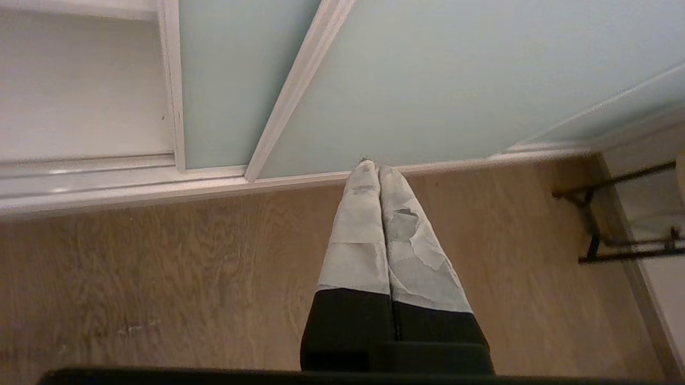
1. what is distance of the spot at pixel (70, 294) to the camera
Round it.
0.77 m.
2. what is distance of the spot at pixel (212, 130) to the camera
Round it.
0.67 m.
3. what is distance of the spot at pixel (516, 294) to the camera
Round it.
1.31 m.
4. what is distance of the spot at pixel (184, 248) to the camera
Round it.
0.90 m.
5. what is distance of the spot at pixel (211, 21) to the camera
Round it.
0.39 m.
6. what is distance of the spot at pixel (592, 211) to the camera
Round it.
1.64 m.
